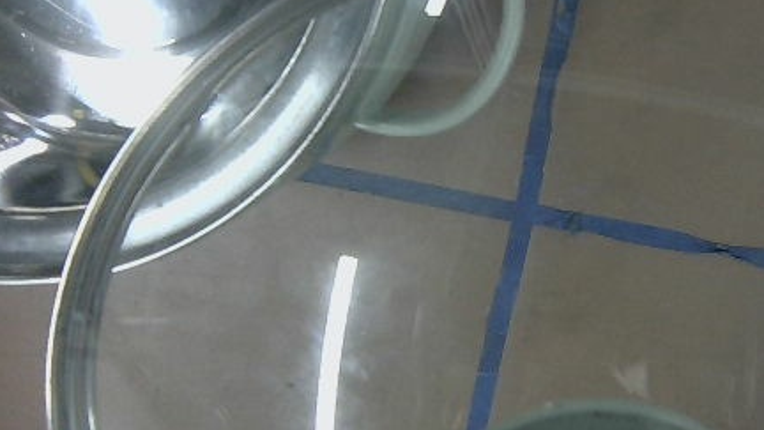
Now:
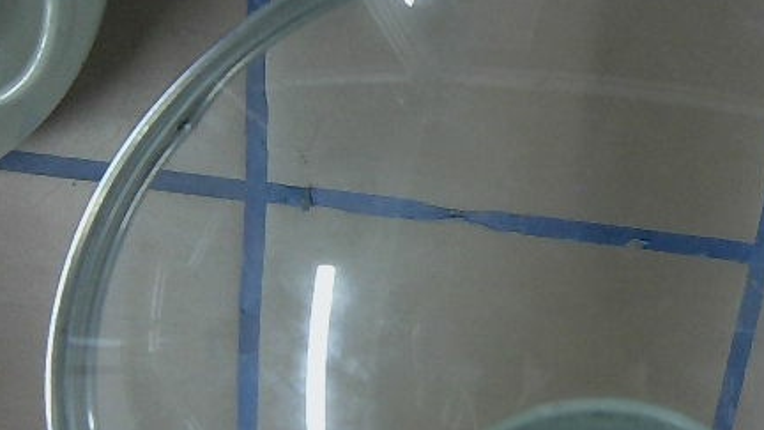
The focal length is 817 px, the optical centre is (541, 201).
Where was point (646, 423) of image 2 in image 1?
moved
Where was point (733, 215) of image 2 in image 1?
out of view
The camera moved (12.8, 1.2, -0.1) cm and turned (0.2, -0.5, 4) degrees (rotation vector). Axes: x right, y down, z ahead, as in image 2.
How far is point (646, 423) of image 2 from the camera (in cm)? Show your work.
Same point in image 1: it moved, so can't triangulate
Depth by eye ≈ 14.9 cm
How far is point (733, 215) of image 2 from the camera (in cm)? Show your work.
Same point in image 1: out of view, so can't triangulate
Depth by eye ≈ 37.9 cm
